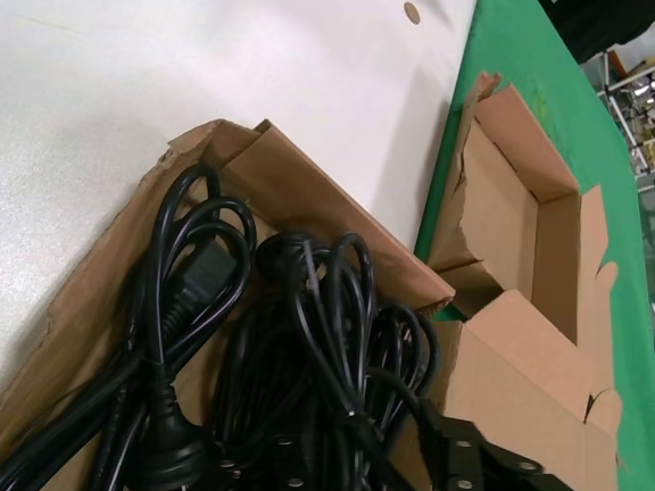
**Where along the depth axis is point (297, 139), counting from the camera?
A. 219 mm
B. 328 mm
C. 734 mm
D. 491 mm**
B

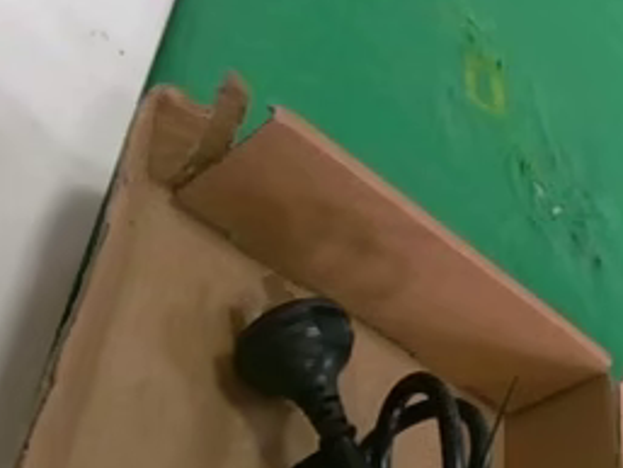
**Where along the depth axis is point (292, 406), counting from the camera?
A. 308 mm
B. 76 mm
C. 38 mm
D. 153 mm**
A

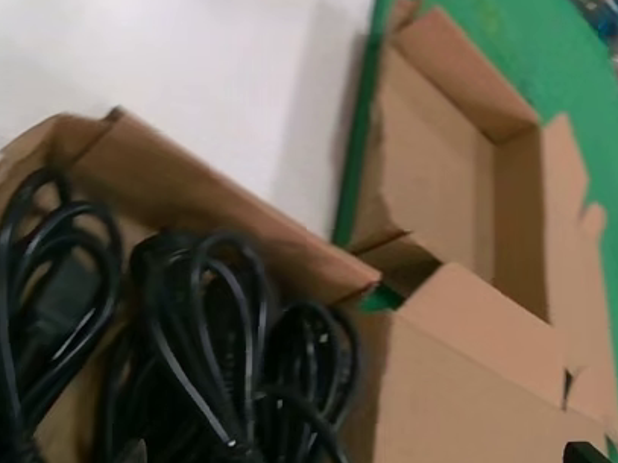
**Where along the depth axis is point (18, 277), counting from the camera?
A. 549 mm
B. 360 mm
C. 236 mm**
C

